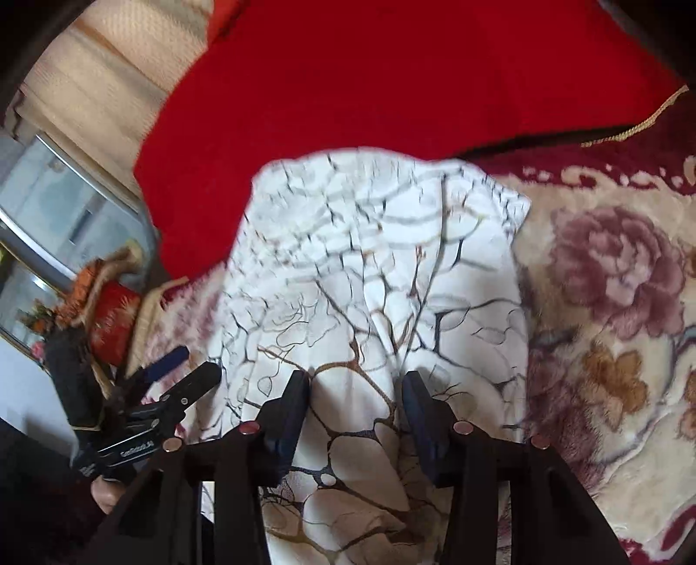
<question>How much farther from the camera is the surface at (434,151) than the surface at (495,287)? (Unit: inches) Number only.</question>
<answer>6.8</answer>
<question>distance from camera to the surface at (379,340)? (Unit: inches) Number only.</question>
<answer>5.3</answer>
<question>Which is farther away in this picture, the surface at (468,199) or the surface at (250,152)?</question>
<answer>surface at (250,152)</answer>
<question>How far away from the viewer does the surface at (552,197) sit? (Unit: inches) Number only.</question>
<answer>7.2</answer>
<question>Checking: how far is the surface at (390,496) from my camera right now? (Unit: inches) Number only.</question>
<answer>3.6</answer>
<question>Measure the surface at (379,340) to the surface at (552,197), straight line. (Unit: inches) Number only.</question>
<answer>8.5</answer>
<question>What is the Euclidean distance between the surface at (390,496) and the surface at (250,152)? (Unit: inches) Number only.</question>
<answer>22.6</answer>
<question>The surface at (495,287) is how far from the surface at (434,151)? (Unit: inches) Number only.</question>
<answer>10.4</answer>
